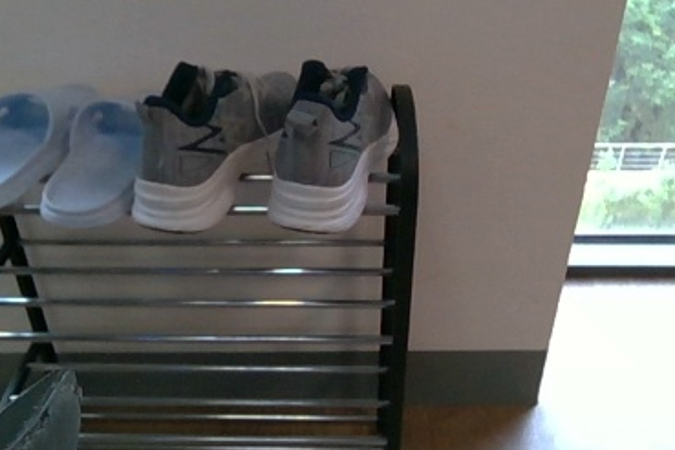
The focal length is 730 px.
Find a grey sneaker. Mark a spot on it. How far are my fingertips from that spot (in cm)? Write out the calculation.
Where the fingertips would meet: at (381, 395), depth ≈ 10.0 cm
Grey sneaker: at (211, 123), depth ≈ 61.8 cm
Ahead = object depth - fingertip depth = 61.8 - 10.0 = 51.8 cm
Right of the fingertips ≈ -10.3 cm
Down from the fingertips ≈ -11.4 cm
Straight-line distance = √(ahead² + right² + down²) = √(51.8² + (-10.3)² + (-11.4)²) = 54.0 cm
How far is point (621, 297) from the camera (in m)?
1.337
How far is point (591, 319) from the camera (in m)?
1.287
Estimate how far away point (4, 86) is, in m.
0.756
